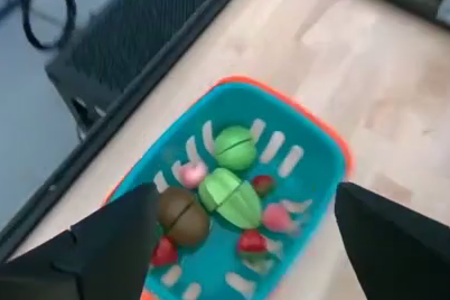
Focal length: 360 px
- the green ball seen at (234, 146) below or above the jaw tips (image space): above
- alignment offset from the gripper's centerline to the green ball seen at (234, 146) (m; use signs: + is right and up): 0.008, -0.087
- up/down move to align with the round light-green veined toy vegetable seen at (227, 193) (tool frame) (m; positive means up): -0.120
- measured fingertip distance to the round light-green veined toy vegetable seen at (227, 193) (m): 0.256
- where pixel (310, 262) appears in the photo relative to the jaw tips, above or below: below
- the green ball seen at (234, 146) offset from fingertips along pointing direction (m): 0.271
